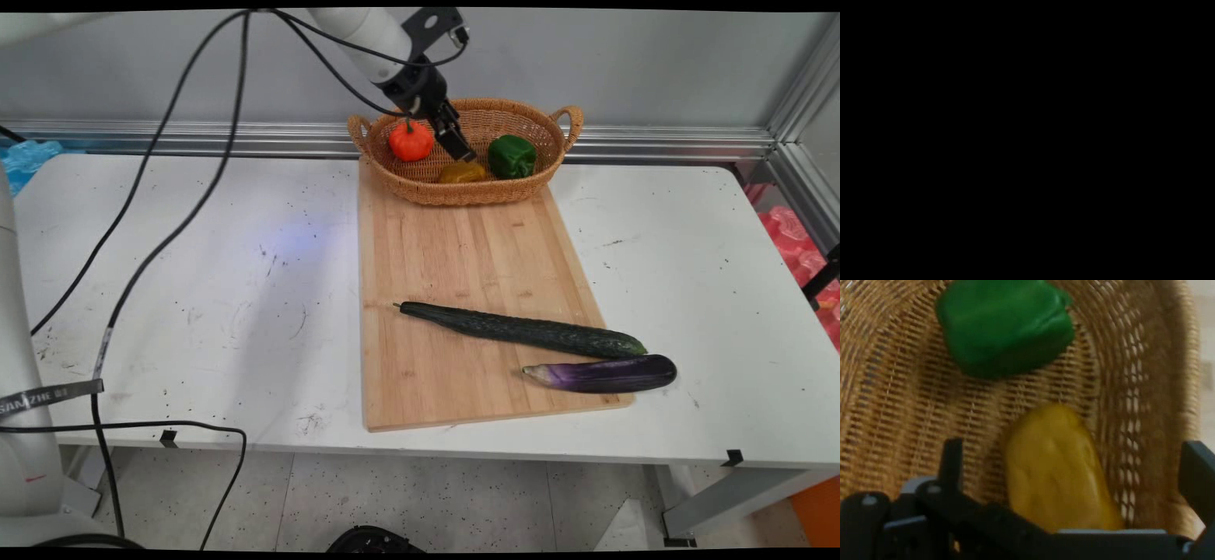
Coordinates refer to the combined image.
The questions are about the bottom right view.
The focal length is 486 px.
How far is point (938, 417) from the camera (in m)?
0.346
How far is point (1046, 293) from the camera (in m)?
0.293
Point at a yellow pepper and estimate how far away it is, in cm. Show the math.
Pixel: (1056, 472)
Endpoints: (1008, 494), (1099, 460)
Apparent span = sqrt((1099 - 1008)^2 + (494 - 460)^2) = 97 px
Physical span ≈ 5.6 cm
Distance from the camera = focal length * physical span / apparent span = 486 * 5.6 / 97 = 28.1 cm
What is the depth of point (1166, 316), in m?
0.282
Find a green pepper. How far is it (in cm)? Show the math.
Pixel: (1004, 322)
Endpoints: (945, 341), (1065, 291)
Apparent span = sqrt((1065 - 945)^2 + (341 - 291)^2) = 130 px
Physical span ≈ 7.9 cm
Distance from the camera = focal length * physical span / apparent span = 486 * 7.9 / 130 = 29.5 cm
